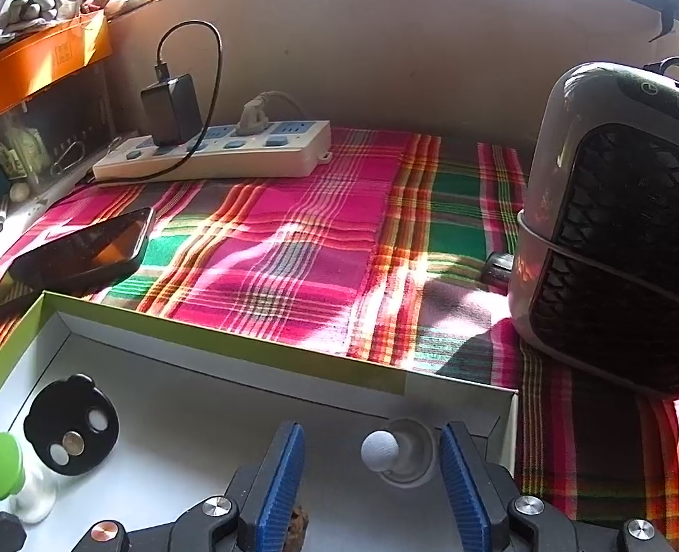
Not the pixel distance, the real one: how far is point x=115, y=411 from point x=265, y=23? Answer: 42.9 cm
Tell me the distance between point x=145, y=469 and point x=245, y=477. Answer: 8.1 cm
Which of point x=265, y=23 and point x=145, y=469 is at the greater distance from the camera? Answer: point x=265, y=23
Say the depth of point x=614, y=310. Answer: 12.1 cm
